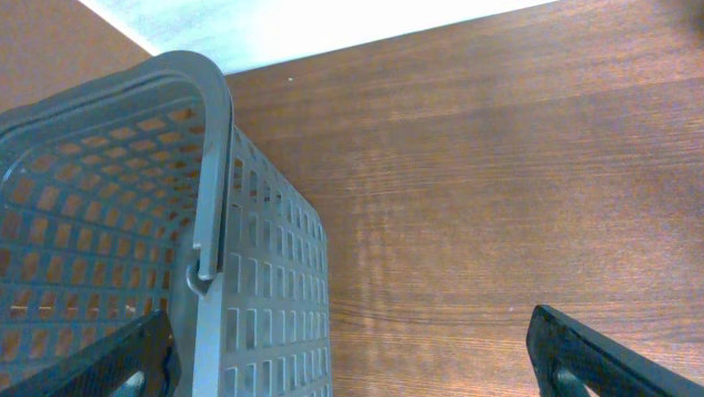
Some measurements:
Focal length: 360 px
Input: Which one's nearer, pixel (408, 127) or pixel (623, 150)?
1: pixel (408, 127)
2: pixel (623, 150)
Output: 2
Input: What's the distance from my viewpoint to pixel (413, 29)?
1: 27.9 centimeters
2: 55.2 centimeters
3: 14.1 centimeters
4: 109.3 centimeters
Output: 2
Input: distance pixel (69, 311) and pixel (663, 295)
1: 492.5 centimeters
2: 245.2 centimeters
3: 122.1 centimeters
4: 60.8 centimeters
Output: 4
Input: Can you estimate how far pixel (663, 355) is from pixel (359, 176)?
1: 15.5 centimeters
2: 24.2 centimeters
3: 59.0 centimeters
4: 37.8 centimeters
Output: 4
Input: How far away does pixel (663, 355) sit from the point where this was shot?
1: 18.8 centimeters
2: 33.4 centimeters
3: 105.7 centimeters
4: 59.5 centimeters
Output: 2
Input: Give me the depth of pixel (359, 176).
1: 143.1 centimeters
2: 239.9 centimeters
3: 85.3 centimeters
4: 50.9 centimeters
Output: 4
